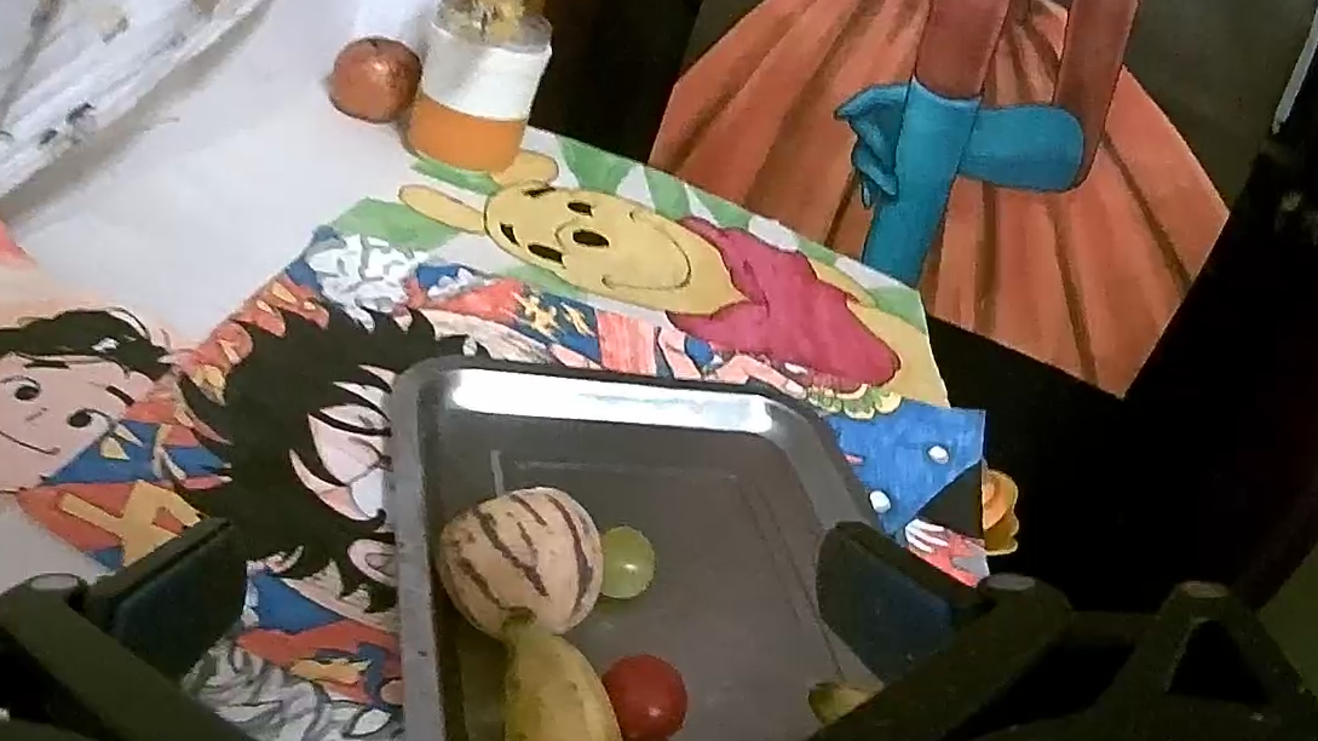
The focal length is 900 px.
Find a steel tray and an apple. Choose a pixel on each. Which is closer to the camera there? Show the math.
Steel tray: pixel (597, 412), depth ≈ 40.5 cm
Apple: pixel (375, 79), depth ≈ 62.2 cm
Comparison: 40.5 < 62.2
Closer: steel tray
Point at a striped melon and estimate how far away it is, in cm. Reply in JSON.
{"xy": [521, 559], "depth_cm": 26.4}
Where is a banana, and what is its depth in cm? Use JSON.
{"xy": [557, 708], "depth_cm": 23.2}
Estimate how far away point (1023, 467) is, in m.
0.91
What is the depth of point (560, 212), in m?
0.60
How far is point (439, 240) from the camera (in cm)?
51.6
